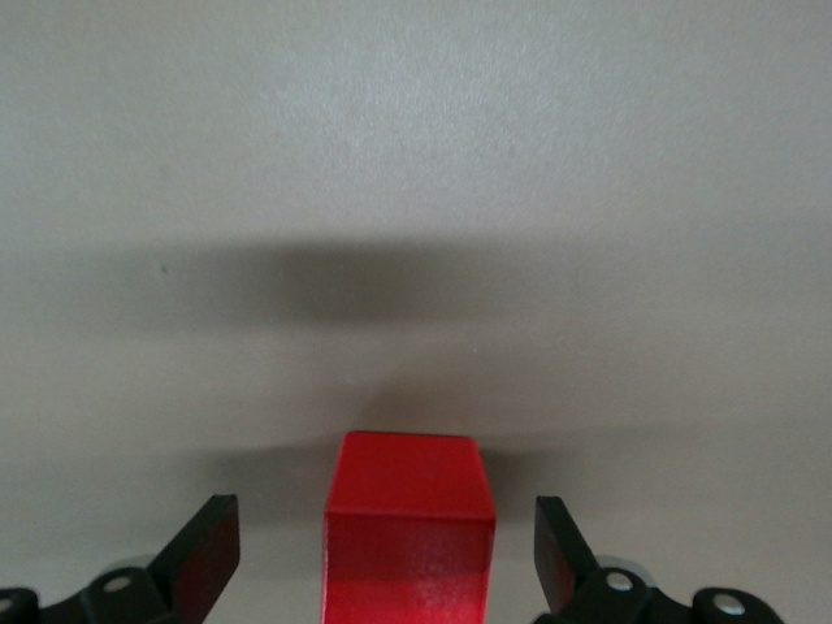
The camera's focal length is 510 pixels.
Is the gap between the fingertips and the red block smaller than 10 millimeters? Write 1 for yes and 0 for no. 0
